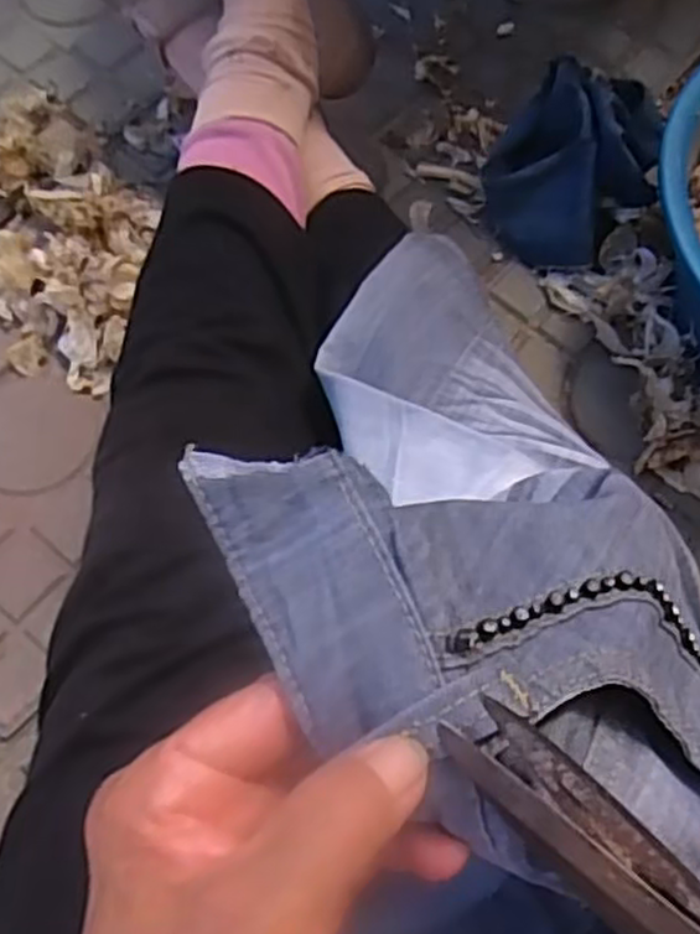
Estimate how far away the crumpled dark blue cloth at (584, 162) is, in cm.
68.2
